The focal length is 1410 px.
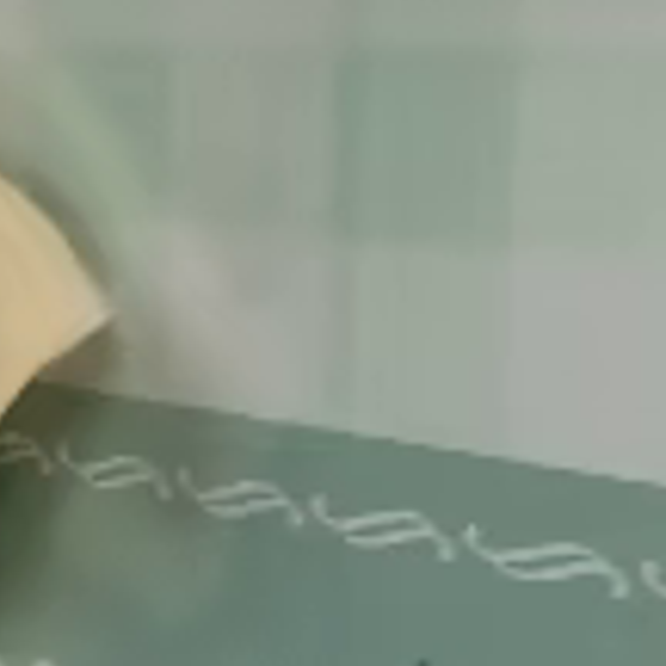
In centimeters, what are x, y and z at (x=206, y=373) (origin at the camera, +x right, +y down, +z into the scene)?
(-2.8, 0.9, 31.7)

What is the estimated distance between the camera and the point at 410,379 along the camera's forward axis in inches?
11.53

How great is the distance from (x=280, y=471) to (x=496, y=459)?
0.050m

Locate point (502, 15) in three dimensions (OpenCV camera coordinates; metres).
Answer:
(0.031, -0.059, 0.276)

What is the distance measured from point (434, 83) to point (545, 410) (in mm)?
67

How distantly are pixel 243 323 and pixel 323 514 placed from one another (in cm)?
4.5

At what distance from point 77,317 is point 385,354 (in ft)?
0.228

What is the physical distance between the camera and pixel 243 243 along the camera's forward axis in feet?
1.013

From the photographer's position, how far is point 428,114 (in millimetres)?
285

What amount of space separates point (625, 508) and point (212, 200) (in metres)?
0.109

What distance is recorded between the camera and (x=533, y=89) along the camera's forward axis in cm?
27.5

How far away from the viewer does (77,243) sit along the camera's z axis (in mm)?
331

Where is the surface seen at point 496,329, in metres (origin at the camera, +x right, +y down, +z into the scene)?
(0.032, 0.000, 0.283)

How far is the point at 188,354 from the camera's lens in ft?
1.047

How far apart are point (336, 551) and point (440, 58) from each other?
4.10 inches

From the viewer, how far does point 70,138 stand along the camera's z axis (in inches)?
12.91

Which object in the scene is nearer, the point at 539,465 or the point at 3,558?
the point at 539,465

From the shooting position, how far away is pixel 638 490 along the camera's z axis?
0.272 meters

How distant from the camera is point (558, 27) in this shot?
27.2cm
